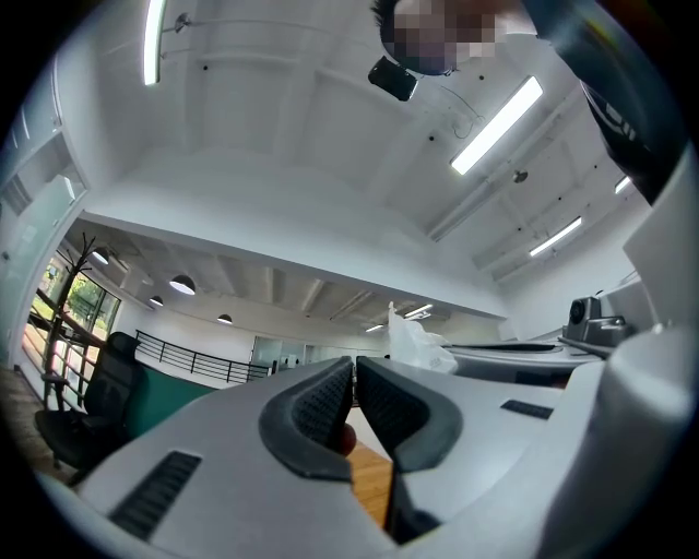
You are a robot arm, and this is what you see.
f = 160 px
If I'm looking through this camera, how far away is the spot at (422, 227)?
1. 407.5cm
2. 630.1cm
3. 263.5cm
3.
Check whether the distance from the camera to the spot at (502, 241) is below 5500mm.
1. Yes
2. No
1.
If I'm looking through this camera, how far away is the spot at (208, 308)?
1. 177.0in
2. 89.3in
1.
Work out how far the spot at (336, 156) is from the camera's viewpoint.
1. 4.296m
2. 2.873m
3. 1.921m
3.
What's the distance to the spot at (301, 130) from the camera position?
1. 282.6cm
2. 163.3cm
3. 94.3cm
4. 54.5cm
2.
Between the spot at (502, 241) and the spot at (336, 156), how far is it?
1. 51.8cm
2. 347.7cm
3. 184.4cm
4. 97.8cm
2.
